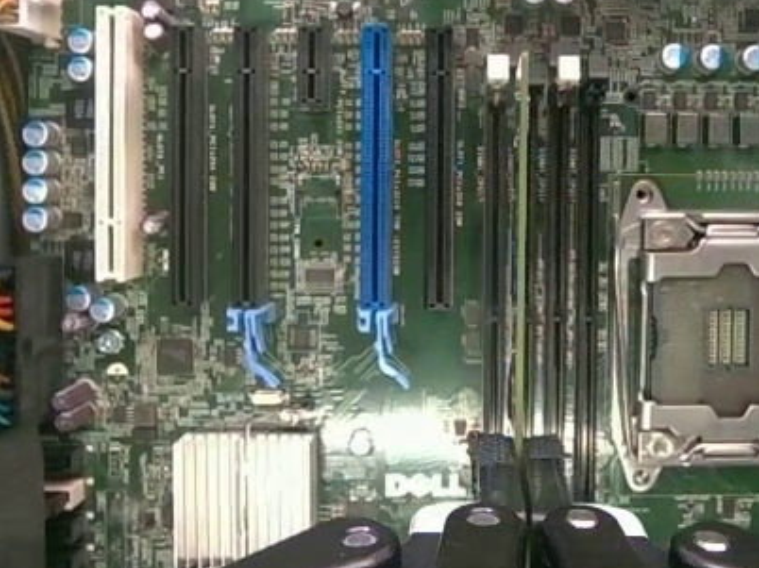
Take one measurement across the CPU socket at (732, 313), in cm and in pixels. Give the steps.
Actual span ≈ 8.3 cm
Opposite edges: (731, 213), (734, 464)
Span in the image = √((734 - 731)² + (464 - 213)²) = 251 px
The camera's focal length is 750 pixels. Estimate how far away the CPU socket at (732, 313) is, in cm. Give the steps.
Depth = focal length × actual span / span in the image = 750 × 8.3 / 251 = 24.8 cm
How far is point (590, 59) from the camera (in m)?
0.227
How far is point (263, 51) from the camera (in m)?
0.239
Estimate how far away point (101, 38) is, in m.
0.228
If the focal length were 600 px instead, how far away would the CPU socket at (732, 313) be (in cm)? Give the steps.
Depth = focal length × actual span / span in the image = 600 × 8.3 / 251 = 19.8 cm
